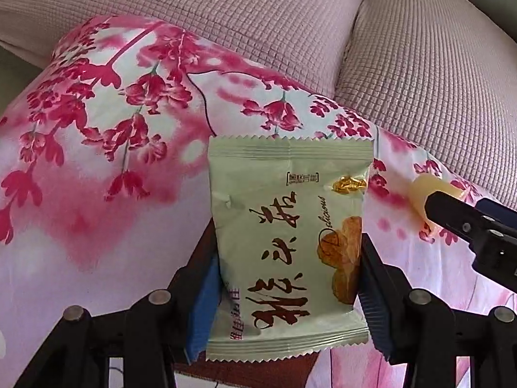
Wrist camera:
Between the white packet and the pink floral cloth, the lens is nearest to the white packet.
Between the pink floral cloth at pixel x=83, y=202 and the white packet at pixel x=286, y=197, the distance is 4 inches.
From the image, the width of the white packet is estimated at 2 inches.
